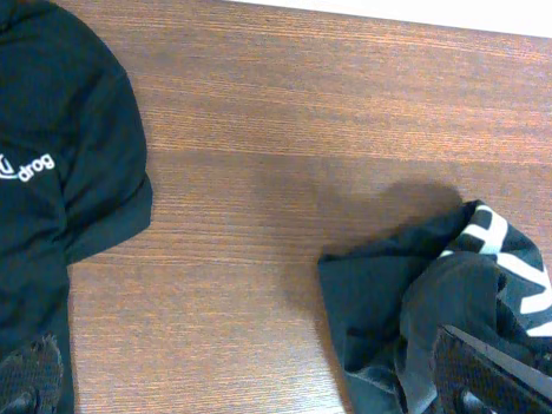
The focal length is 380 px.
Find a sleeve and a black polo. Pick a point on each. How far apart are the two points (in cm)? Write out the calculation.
Sleeve: pixel (107, 190), depth ≈ 32.2 cm
Black polo: pixel (10, 186), depth ≈ 30.6 cm
Gap in the image plane ≈ 7.3 cm
Depth gap = 32.2 - 30.6 = 1.6 cm
Straight-line distance = √(gap in the image plane² + depth gap²) = √(7.3² + 1.6²) = 7.5 cm
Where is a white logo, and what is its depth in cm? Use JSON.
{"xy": [41, 164], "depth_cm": 30.9}
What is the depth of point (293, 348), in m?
0.359
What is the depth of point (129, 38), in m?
0.349
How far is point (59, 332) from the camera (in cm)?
31.6
